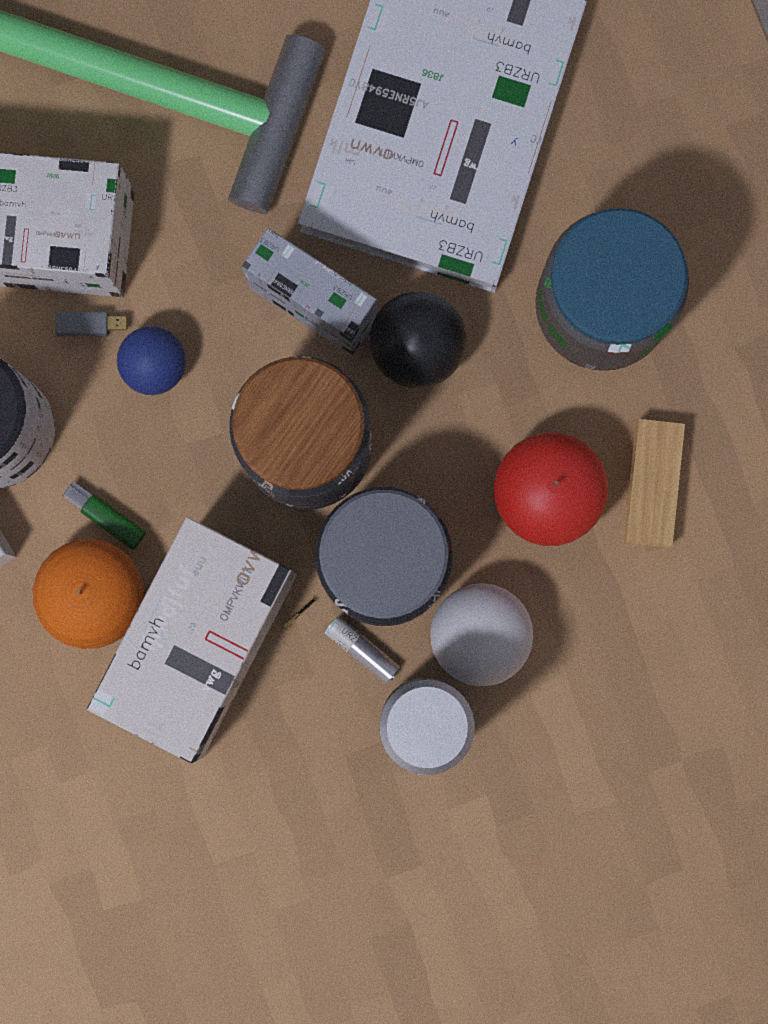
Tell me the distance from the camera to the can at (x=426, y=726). 1.12 m.
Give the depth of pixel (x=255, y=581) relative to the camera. 1.19 m.
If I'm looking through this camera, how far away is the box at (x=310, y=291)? 1.20 m.
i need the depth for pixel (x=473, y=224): 1.25 m.
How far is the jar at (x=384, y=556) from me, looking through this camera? 1.17 m.
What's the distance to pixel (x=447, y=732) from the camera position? 1.12 m.
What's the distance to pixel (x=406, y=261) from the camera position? 1.27 m.
